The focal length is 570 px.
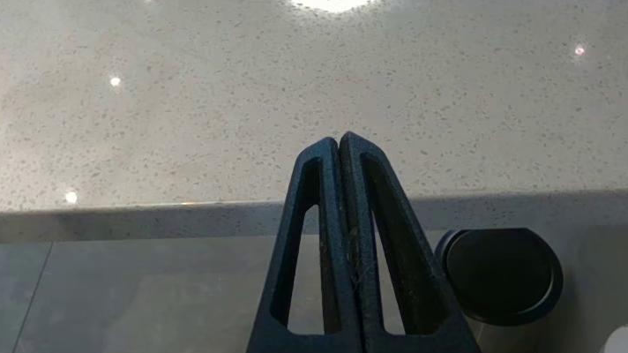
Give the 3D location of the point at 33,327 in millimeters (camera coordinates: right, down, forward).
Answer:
(-615, 332, 1211)

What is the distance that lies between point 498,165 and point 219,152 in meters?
0.190

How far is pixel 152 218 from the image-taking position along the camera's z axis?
37.7 cm

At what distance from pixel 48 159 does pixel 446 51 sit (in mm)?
316

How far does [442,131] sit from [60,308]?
1.111m

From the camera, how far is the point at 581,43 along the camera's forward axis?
0.452 metres

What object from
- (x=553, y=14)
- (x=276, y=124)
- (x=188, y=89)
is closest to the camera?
(x=276, y=124)

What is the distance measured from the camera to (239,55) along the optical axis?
1.546 ft

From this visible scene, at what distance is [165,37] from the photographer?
0.497m

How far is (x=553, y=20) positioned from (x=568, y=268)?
578mm

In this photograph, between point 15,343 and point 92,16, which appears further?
point 15,343

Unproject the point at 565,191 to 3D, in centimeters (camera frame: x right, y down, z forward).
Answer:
(15.7, 1.0, 35.9)

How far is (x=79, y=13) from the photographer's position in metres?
0.532

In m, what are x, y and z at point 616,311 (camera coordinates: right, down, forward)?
(0.413, 0.186, 0.782)

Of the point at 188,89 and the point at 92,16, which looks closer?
the point at 188,89

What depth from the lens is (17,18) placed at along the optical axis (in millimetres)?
536

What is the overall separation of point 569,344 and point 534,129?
0.672m

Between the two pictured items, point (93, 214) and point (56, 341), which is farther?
point (56, 341)

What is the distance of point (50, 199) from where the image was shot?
38.2 cm

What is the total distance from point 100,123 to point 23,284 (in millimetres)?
1035

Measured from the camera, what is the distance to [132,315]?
1.218 meters

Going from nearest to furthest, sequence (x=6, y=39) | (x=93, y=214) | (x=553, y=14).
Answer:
(x=93, y=214) → (x=553, y=14) → (x=6, y=39)

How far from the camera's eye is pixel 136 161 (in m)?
0.399
